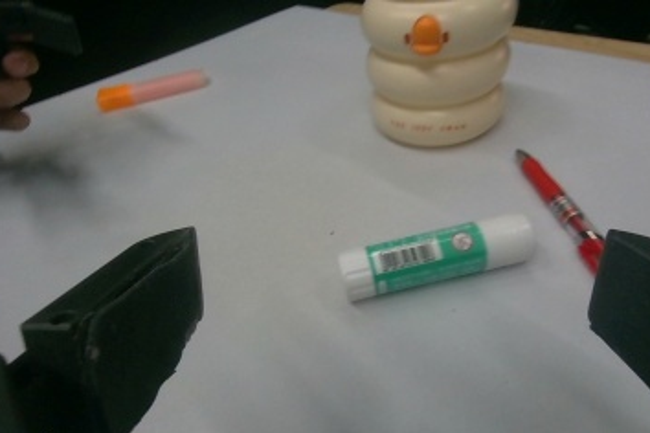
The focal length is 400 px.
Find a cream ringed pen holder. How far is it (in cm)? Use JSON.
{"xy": [437, 70], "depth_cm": 25.2}
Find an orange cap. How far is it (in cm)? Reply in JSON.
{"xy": [116, 98], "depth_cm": 42.5}
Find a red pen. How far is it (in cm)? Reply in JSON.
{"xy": [557, 202], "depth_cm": 22.7}
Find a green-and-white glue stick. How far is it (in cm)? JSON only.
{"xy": [437, 255], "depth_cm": 19.0}
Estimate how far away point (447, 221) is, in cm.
23.9
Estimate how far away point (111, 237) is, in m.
0.270
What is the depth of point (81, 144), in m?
0.381
